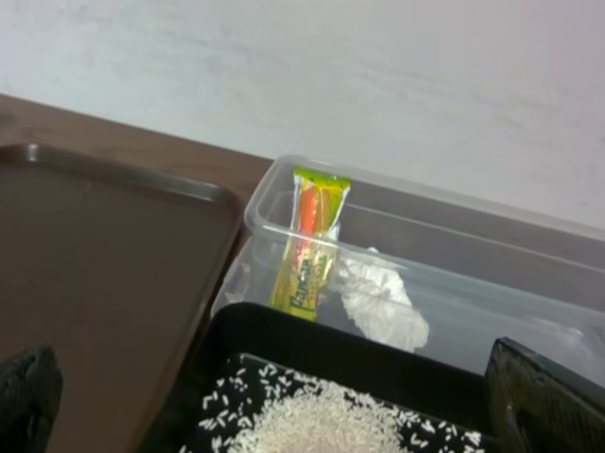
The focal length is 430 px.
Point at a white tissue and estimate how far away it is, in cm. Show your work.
Location: (384, 316)
Edges: (351, 318), (403, 287)
Apparent span = sqrt((403 - 351)**2 + (318 - 287)**2) = 61 px
Actual span ~ 4.5 cm
Depth = focal length * actual span / apparent span = 430 * 4.5 / 61 = 31.7 cm
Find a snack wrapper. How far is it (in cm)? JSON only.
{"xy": [323, 189], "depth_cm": 34.9}
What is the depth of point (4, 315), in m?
0.30
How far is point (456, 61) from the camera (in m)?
0.51
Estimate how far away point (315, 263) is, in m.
0.32
